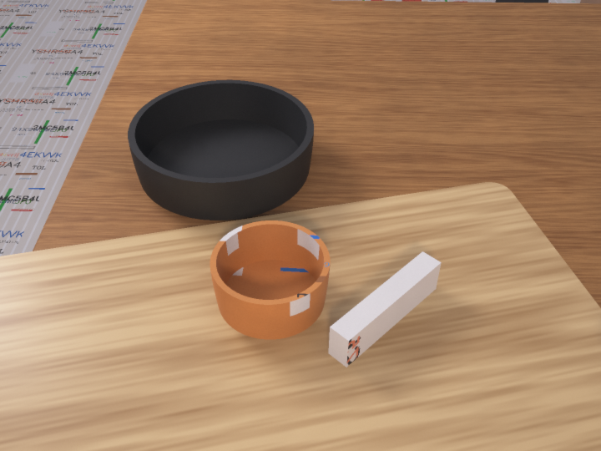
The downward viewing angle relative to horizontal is 41°.
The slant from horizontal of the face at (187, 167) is 0°.
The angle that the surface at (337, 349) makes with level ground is 90°.
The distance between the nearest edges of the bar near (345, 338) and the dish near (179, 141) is 9 centimetres.
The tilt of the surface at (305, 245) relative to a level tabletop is 87°.
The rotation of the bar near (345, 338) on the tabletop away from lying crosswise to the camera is 46°.
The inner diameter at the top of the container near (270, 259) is 5 centimetres.
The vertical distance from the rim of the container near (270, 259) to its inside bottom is 2 centimetres.
